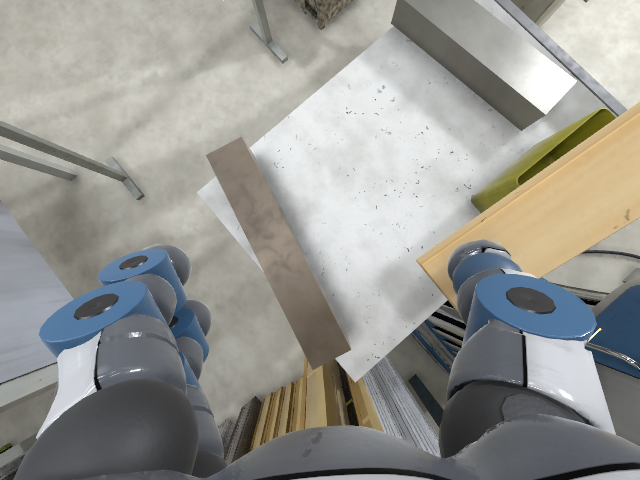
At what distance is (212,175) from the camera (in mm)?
1296

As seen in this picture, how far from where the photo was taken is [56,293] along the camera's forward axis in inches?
30.61

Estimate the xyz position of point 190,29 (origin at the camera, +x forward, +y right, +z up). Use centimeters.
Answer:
(136.8, -72.4, 117.8)

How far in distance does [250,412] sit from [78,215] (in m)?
1.343

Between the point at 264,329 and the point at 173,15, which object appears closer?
the point at 264,329

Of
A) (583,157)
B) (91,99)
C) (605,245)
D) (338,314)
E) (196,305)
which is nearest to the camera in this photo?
(196,305)

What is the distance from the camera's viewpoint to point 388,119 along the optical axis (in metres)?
0.498

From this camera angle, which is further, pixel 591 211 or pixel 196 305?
pixel 591 211

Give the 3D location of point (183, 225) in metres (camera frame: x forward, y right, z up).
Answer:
(1.279, -0.714, 0.076)

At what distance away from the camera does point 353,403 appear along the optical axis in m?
0.847

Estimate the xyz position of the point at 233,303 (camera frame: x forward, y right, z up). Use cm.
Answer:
(123.8, -43.8, -32.2)

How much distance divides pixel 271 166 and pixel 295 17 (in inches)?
54.34

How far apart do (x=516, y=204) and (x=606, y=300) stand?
54.6 cm

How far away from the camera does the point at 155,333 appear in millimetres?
60

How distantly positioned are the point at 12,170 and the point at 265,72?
1.480m

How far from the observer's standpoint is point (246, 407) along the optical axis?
115.0cm

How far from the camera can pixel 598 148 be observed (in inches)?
5.81

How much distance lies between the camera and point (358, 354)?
46.3cm

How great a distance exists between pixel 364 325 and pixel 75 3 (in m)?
2.326

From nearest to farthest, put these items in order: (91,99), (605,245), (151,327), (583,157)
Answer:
1. (151,327)
2. (583,157)
3. (605,245)
4. (91,99)

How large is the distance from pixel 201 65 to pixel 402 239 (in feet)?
5.025

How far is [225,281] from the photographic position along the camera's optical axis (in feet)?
4.097

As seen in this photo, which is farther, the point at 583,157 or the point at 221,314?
the point at 221,314
